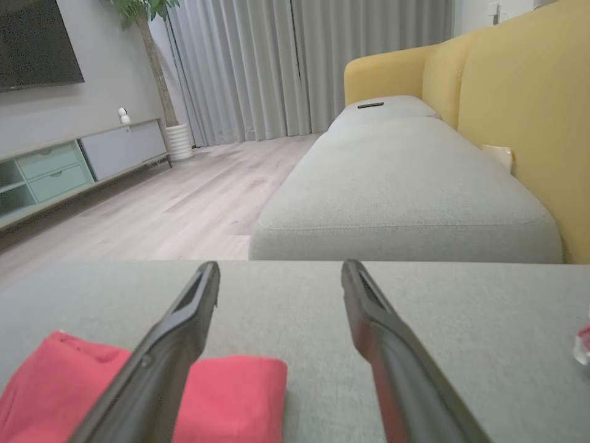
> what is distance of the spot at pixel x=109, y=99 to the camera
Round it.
About 279 centimeters.
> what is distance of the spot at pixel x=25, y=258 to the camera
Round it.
About 151 centimeters.
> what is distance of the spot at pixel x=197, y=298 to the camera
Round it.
About 9 centimeters.
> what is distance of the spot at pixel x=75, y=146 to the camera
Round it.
About 207 centimeters.
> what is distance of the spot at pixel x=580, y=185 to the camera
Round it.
About 50 centimeters.
